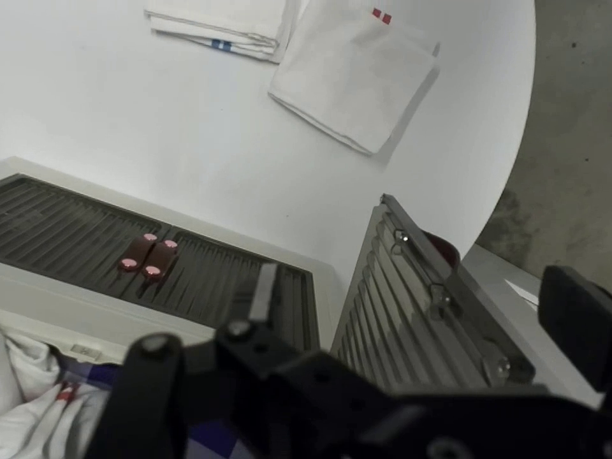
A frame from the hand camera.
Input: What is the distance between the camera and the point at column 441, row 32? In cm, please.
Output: About 58.6 cm
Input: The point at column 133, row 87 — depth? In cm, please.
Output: About 60.8 cm
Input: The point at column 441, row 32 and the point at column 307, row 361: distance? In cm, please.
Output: About 58.7 cm
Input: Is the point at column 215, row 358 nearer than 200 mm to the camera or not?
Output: Yes
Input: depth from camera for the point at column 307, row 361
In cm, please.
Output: About 9.7 cm
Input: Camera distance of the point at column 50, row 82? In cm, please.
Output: About 60.6 cm
